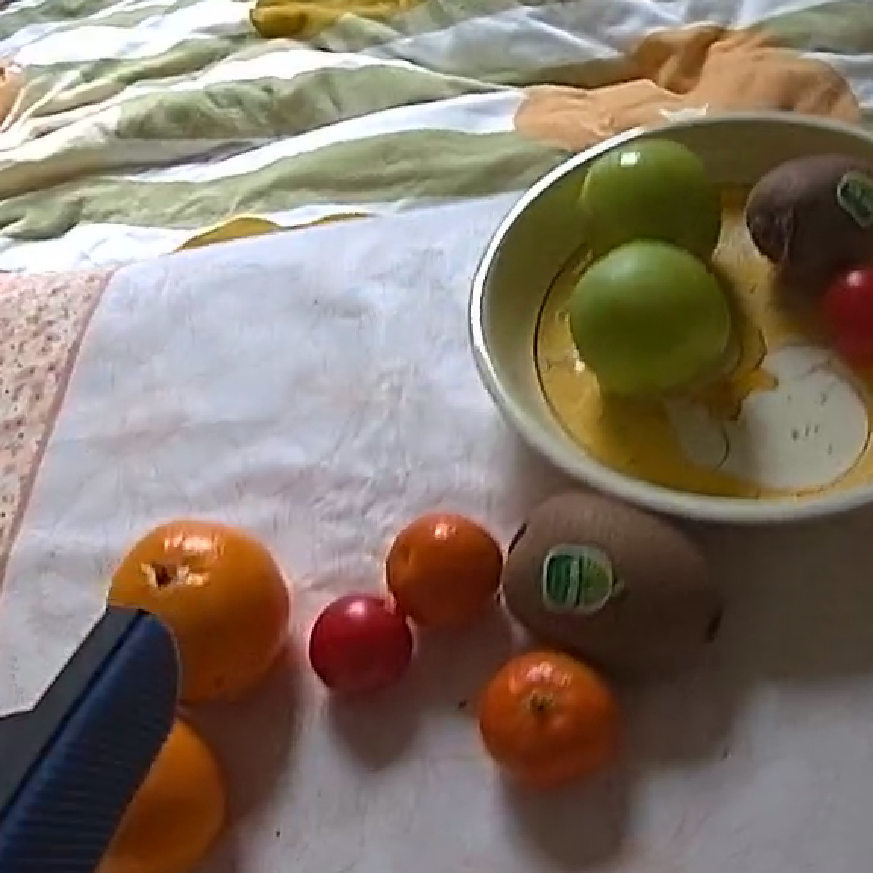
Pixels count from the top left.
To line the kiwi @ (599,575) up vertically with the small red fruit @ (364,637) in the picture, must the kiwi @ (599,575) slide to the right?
no
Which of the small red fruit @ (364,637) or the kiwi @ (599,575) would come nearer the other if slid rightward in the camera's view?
the small red fruit
